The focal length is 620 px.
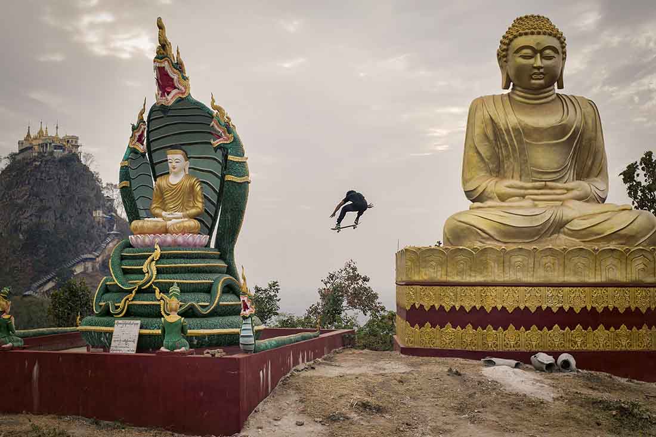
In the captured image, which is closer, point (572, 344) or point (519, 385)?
point (519, 385)

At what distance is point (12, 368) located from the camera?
25.3 ft

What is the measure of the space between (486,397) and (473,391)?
24 centimetres

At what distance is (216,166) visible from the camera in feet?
33.9

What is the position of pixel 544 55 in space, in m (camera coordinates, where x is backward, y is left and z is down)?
(-12.22, -4.25, -3.19)

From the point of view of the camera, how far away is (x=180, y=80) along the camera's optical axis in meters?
10.1

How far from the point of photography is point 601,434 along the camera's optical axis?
6984 millimetres

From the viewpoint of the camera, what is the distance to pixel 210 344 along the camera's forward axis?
8.66 meters

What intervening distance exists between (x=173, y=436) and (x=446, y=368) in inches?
173

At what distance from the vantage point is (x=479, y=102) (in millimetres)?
12703

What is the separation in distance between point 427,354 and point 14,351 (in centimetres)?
642

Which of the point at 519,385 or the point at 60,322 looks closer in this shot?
the point at 519,385

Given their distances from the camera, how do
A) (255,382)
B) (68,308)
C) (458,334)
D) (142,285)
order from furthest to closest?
1. (68,308)
2. (458,334)
3. (142,285)
4. (255,382)

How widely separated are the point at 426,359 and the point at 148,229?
4999mm

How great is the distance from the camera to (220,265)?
981 cm

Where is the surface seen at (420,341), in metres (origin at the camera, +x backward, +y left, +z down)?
(-10.86, -1.61, 2.14)

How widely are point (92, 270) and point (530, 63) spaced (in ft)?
107

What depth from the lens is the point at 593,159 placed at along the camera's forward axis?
40.7 feet

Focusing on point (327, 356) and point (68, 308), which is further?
point (68, 308)

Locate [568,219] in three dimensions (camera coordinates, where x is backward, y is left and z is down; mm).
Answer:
(-11141, -4299, 27)

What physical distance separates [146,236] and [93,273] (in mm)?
30719

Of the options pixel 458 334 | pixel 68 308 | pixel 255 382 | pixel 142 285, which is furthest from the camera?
pixel 68 308

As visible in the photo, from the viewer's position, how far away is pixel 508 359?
33.8 ft
